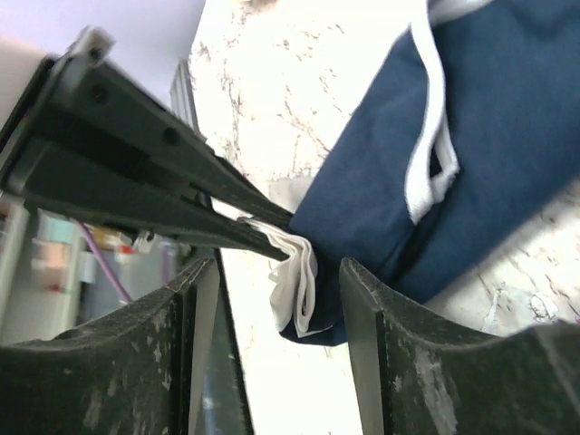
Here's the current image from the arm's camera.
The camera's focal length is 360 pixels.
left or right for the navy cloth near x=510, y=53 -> It's right for the navy cloth near x=510, y=53.
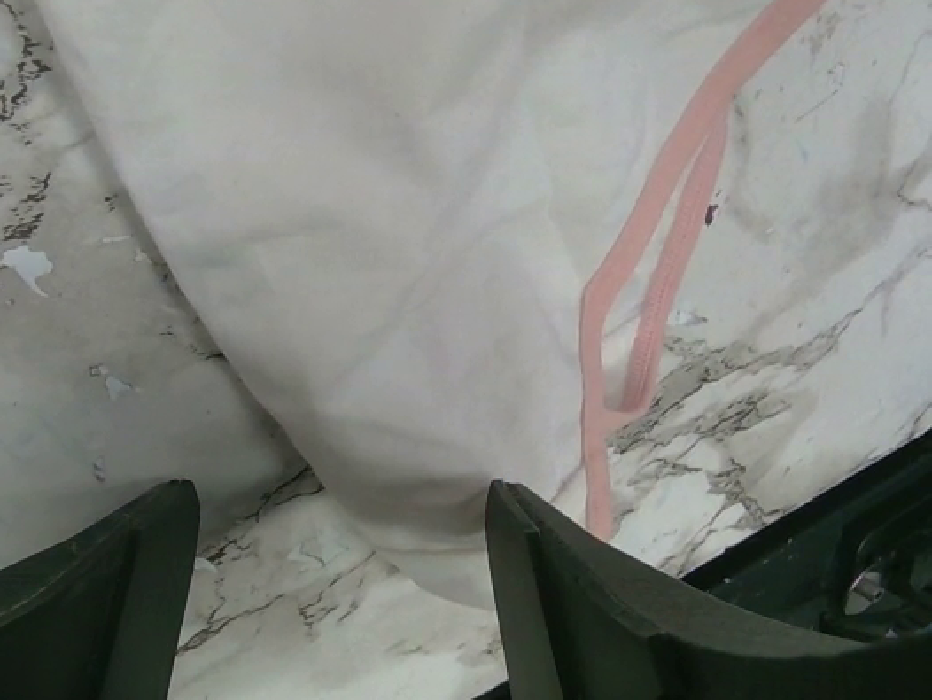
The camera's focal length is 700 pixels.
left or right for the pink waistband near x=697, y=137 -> It's right for the pink waistband near x=697, y=137.
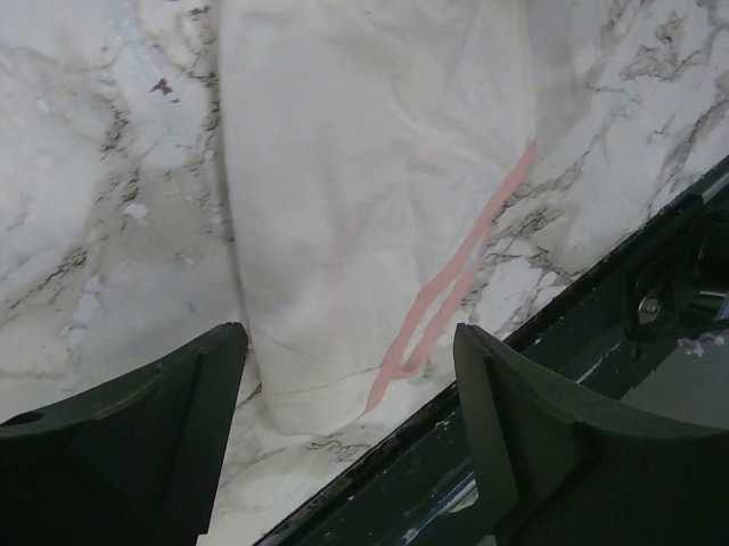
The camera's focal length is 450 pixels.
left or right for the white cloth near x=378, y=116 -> It's right for the white cloth near x=378, y=116.
